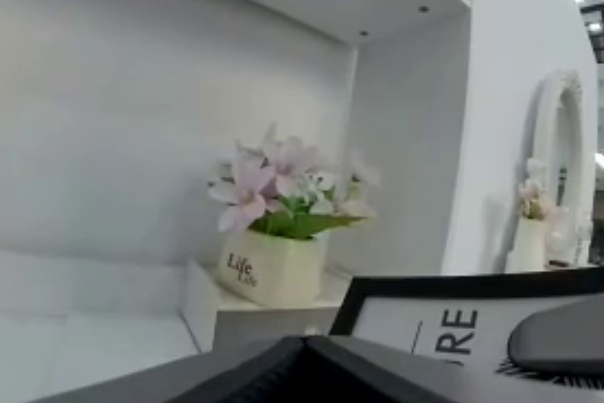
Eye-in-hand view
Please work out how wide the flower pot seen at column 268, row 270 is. Around 7.1 cm across.
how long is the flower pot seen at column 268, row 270 Best guess, 11.5 cm.
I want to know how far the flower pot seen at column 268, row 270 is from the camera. Somewhere near 33.9 cm.
